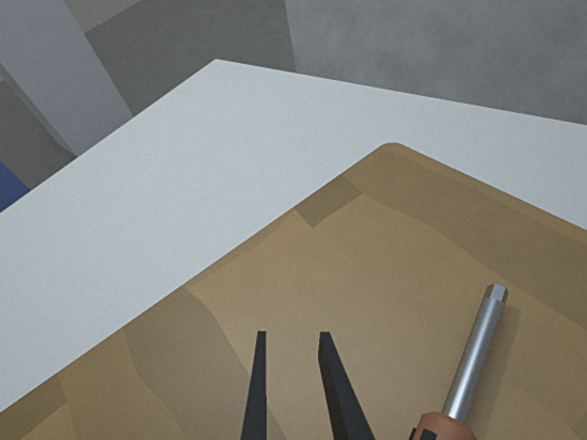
1. Left or right: which way must the jaws travel to line up with the screwdriver at (445, 435)?
right
2. Left or right: which way must the jaws travel to line up with the spot at pixel (82, 209)?
left
3. how far forward along the gripper's pointing direction is the spot at pixel (82, 209) relative to the finger tips
I need it in centimeters. Number only.
23.7
4. Gripper pointing at the spot at pixel (276, 174) with under 2.9 cm of offset from its axis? Reply YES or NO.
YES
5. How far above or below the gripper's pointing line does the screwdriver at (445, 435) sit in the in-hand camera? I need it in centimeters.
5.0 down
